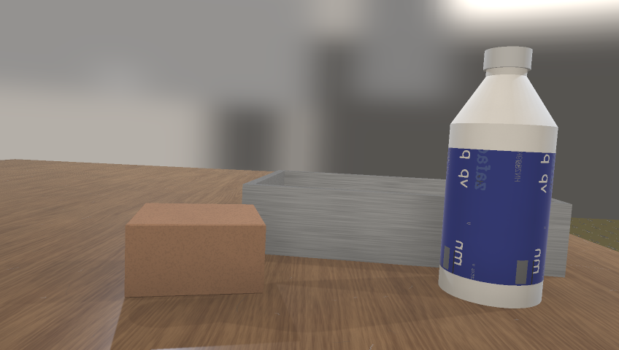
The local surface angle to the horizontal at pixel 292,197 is 90 degrees.
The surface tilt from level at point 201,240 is 90 degrees.
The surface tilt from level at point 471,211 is 90 degrees.
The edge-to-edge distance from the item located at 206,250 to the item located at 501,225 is 12.6 centimetres.
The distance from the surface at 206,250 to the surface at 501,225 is 18.6 centimetres.
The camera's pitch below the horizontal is 5 degrees.
